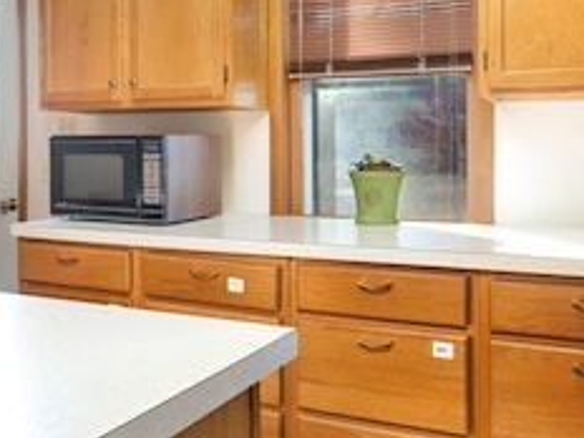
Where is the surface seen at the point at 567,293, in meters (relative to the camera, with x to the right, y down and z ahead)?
(0.66, 0.18, 1.75)

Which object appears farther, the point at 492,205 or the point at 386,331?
the point at 492,205

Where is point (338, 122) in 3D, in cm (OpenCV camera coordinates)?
(18, -36, 274)

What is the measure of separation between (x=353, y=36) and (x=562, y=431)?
1.50 meters

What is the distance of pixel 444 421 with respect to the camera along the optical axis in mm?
1914

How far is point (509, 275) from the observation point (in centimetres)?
182

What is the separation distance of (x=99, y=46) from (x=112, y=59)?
0.08 metres

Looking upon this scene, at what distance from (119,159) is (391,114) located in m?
0.97

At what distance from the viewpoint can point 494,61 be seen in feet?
6.89

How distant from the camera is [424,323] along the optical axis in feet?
6.32

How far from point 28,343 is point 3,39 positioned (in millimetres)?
2829

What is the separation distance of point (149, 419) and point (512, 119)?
1965 millimetres

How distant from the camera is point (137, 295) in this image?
2.35 meters

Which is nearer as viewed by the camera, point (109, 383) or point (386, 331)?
point (109, 383)

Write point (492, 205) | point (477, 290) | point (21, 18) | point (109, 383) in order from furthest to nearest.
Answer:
point (21, 18), point (492, 205), point (477, 290), point (109, 383)

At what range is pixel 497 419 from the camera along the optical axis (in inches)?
72.8

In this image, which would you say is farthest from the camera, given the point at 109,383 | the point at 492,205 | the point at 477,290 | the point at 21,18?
the point at 21,18

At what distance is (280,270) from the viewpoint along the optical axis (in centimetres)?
210

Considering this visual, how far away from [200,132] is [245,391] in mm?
2086

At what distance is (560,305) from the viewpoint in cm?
176

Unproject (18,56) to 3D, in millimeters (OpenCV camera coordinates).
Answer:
(-1208, -723, 3311)

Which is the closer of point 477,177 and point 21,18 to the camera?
point 477,177

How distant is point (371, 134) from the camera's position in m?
2.68
